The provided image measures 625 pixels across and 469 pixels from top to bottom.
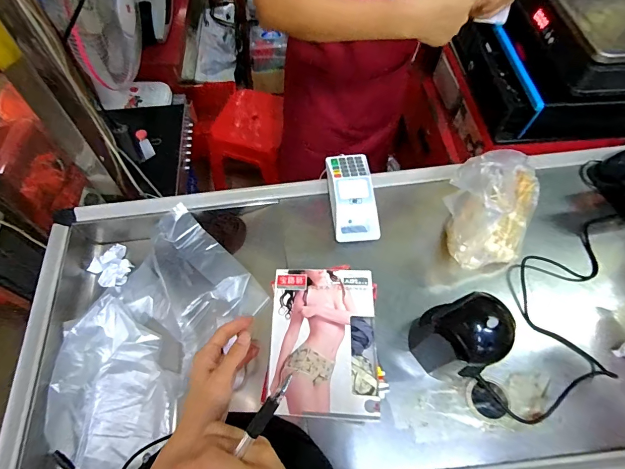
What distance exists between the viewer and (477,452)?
0.535 m

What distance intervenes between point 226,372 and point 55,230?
0.518m

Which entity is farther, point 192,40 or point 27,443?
point 192,40

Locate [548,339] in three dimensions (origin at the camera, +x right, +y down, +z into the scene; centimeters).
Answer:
(36.3, 16.3, 61.6)

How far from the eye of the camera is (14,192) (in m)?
0.736

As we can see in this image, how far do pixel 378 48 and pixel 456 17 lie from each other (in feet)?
0.756

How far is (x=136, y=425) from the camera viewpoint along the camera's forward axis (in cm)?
59.0

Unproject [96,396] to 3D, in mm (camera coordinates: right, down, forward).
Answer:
(-374, 279, 590)

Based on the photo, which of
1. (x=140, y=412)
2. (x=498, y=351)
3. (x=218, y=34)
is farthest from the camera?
(x=218, y=34)

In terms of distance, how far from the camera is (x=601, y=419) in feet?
1.975

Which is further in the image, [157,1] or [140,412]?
[157,1]

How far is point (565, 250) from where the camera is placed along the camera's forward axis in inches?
27.26

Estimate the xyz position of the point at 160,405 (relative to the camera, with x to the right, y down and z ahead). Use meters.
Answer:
(-0.266, 0.295, 0.605)

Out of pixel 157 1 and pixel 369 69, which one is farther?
pixel 157 1

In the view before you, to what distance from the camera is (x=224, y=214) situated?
2.402 ft

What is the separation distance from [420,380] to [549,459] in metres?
0.190

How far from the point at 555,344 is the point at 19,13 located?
903mm

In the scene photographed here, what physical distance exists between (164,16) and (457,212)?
1.236 m

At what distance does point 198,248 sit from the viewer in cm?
69.1

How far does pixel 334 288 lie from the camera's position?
17.97 inches

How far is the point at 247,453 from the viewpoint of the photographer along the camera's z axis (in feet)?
0.869

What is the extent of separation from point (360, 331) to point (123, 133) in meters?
0.594

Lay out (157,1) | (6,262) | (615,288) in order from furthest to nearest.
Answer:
(157,1), (6,262), (615,288)
